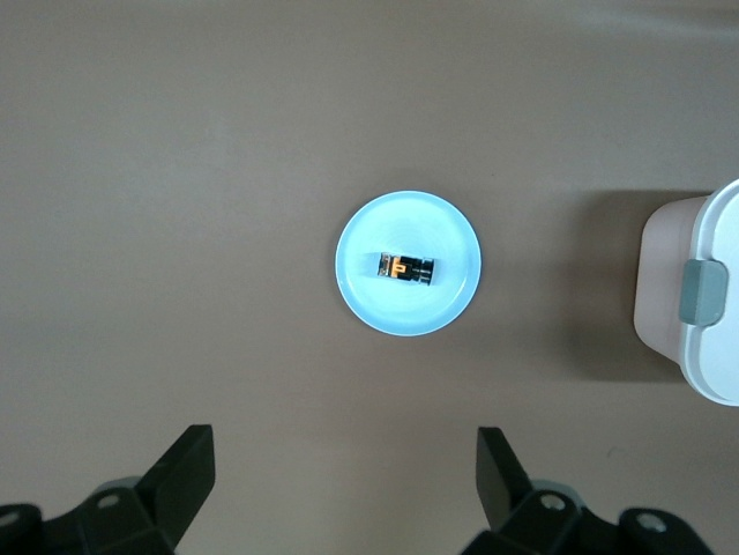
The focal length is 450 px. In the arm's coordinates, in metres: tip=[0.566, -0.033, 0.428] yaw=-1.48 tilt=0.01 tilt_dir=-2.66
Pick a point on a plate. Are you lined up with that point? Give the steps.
Plate: at (413, 224)
Where the gripper would land: (364, 297)
Offset right in the image ~ 0.066 m
Offset up in the image ~ 0.093 m
Image right, in the arm's axes = (cos(yaw), sin(yaw)) = (cos(-1.48), sin(-1.48)) = (0.091, -0.996)
Image up, in the arm's axes = (-sin(yaw), cos(yaw)) = (0.996, 0.091)
Move = offset right * image right + offset up * image up = 0.066 * (0.091, -0.996) + 0.093 * (0.996, 0.091) = (0.099, -0.057) m
New position = tip + move = (0.566, -0.033) + (0.099, -0.057) = (0.665, -0.090) m
Distance to move = sqrt(0.099**2 + (-0.057)**2) = 0.114 m
Lined up (within 0.02 m)? 0.114 >= 0.02, so no
